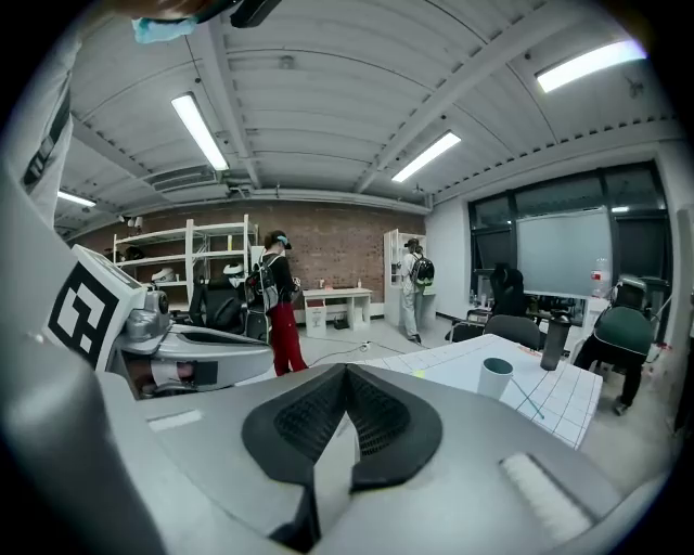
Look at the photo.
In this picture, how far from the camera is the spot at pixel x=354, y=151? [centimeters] 202 centimeters.
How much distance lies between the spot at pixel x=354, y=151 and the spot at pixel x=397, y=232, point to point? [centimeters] 169 centimeters.
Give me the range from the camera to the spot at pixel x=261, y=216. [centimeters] 276 centimeters.
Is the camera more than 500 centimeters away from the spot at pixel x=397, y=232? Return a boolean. False
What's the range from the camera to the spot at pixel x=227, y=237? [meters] 2.56 meters.
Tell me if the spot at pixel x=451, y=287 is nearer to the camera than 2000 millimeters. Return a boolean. False
